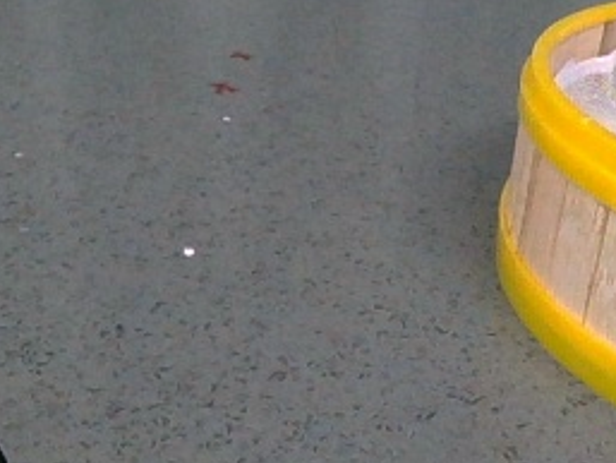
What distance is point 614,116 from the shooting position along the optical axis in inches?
13.99

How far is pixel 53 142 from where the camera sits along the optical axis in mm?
396

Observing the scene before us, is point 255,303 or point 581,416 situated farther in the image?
point 255,303

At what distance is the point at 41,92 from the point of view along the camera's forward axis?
448 mm

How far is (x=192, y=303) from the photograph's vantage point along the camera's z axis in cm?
29.2

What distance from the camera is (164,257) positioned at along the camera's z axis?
0.317 meters

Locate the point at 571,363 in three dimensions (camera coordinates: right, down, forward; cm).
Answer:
(7.3, 3.7, 26.3)

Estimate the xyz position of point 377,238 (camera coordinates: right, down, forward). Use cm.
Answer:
(2.4, 0.3, 33.4)

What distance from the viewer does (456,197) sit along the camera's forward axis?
1.193 ft

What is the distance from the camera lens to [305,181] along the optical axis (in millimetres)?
372

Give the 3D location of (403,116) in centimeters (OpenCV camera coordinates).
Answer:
(4.3, -5.1, 43.7)

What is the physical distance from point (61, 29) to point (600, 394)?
14.98 inches

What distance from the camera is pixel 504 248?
30.3cm

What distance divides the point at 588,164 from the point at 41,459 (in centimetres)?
15.5

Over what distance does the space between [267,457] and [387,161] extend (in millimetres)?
185

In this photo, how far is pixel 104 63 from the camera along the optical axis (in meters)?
0.486

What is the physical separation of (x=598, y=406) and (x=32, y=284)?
173mm

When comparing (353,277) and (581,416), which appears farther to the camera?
(353,277)

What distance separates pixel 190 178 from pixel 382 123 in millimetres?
100

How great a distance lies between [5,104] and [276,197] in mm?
149

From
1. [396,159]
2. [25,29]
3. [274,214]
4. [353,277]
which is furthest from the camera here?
[25,29]

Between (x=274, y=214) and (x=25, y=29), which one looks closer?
(x=274, y=214)

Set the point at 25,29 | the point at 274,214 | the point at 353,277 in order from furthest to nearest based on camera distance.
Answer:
the point at 25,29 > the point at 274,214 > the point at 353,277
